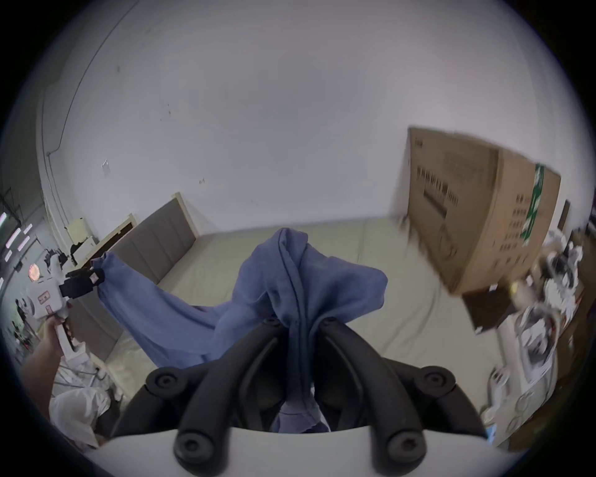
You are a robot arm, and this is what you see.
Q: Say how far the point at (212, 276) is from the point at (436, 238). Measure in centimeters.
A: Approximately 106.4cm.
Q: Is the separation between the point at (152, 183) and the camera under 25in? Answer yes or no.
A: No.
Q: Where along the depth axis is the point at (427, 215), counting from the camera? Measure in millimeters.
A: Somewhere near 673mm.
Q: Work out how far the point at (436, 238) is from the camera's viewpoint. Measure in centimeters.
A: That's 59.5cm.
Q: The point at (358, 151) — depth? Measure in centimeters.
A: I'd say 80.5cm.
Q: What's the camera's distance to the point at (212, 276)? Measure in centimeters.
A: The point at (212, 276) sits about 82.3cm away.
